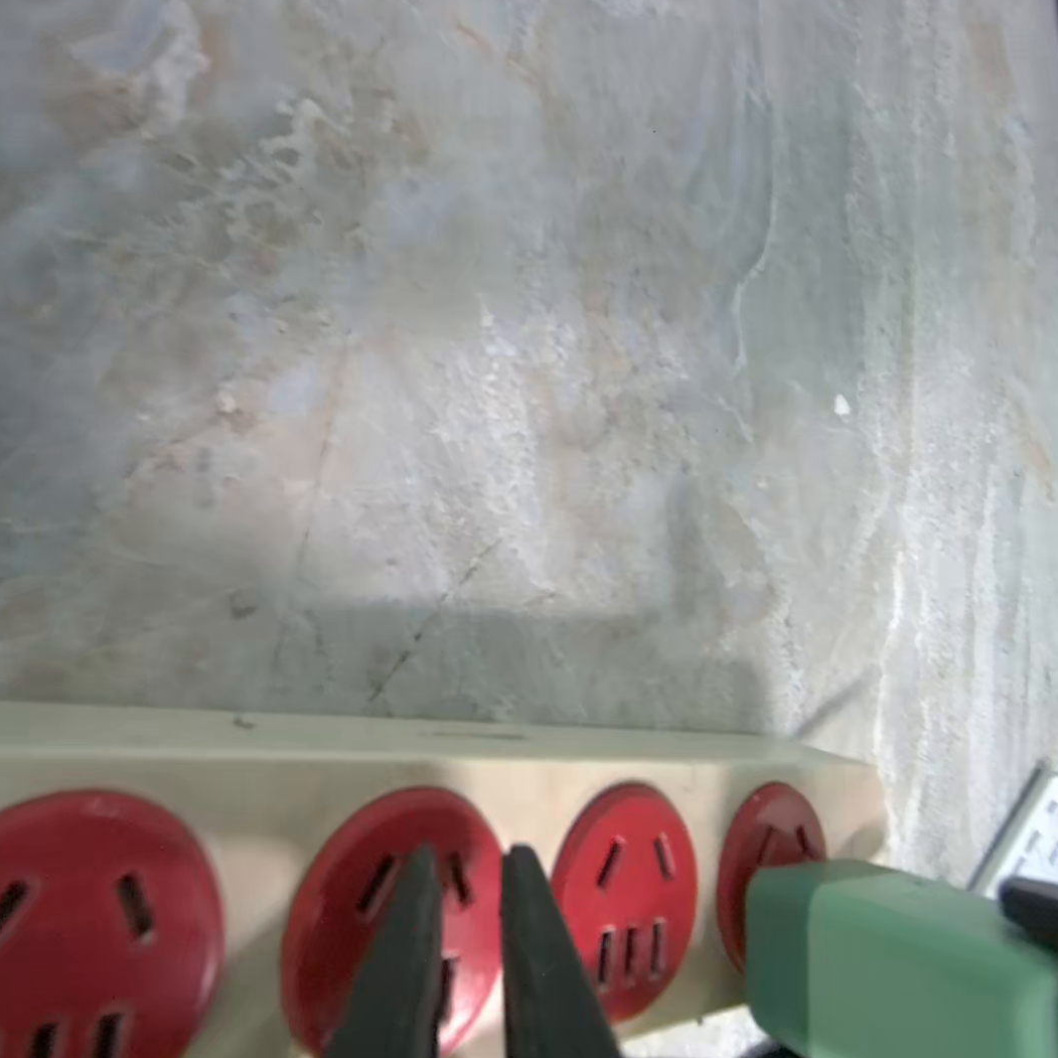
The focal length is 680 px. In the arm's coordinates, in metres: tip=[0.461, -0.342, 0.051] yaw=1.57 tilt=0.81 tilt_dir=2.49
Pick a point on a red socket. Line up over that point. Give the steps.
Red socket: at (326, 923)
Spot straight below the gripper: (439, 849)
Gap right in the image ≈ -0.017 m
Gap up in the image ≈ -0.005 m
Image right, in the arm's axes = (cos(yaw), sin(yaw)) = (cos(1.57), sin(1.57)) = (0.001, 1.000)
Image up, in the arm's axes = (-sin(yaw), cos(yaw)) = (-1.000, 0.001)
Move = gap right * image right + gap up * image up = -0.017 * (0.001, 1.000) + (-0.005) * (-1.000, 0.001) = (0.005, -0.017) m
New position = tip + move = (0.461, -0.342) + (0.005, -0.017) = (0.466, -0.359) m
Length of the move = sqrt(0.005^2 + (-0.017)^2) = 0.018 m
Already lined up (within 0.02 m)? 0.018 < 0.02, so yes
